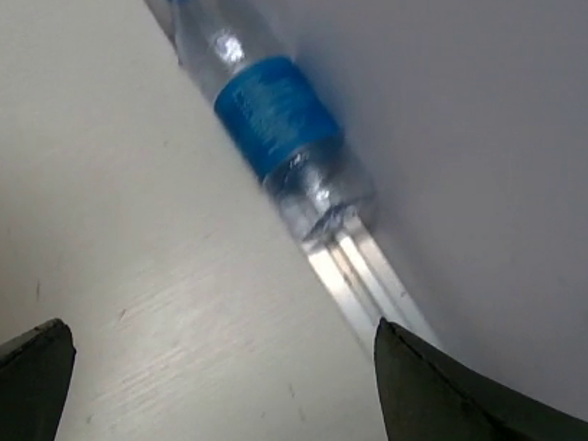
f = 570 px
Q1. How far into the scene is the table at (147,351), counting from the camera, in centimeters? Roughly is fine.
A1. 36 centimeters

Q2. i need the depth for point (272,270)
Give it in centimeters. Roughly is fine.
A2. 37 centimeters

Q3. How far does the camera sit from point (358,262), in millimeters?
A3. 378 millimeters

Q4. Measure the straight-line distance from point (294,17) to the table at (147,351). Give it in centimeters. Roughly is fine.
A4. 23 centimeters

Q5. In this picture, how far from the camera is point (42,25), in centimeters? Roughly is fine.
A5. 42 centimeters

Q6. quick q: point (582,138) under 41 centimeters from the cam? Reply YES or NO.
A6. YES

